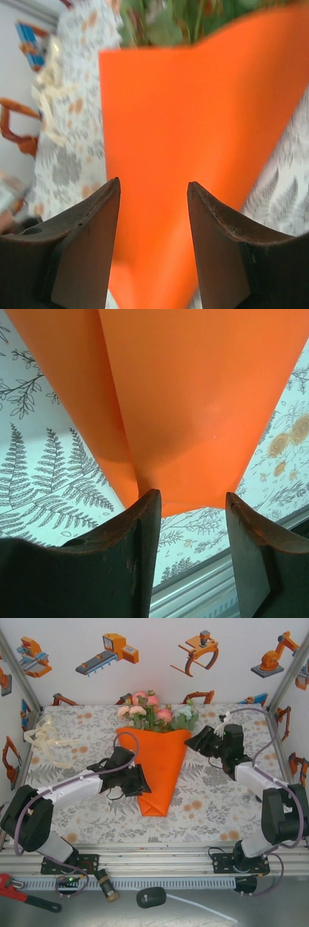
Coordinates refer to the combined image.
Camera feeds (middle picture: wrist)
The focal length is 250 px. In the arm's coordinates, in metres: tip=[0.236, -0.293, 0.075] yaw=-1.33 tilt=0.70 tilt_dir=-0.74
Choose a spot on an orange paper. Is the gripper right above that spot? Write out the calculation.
Orange paper: at (199, 393)
Where the gripper would land: (162, 469)
Error right in the image ~ 0.027 m
Error up in the image ~ 0.051 m
Image right, in the arm's axes = (cos(yaw), sin(yaw)) = (cos(-1.33), sin(-1.33)) = (0.238, -0.971)
Image up, in the arm's axes = (-sin(yaw), cos(yaw)) = (0.971, 0.238)
Move = error right * image right + error up * image up = 0.027 * (0.238, -0.971) + 0.051 * (0.971, 0.238) = (0.056, -0.014) m
Target = tip + move = (0.236, -0.293) + (0.056, -0.014) = (0.292, -0.307) m
Distance to move = sqrt(0.056**2 + (-0.014)**2) = 0.058 m
Lined up (within 0.02 m)? 0.058 >= 0.02, so no
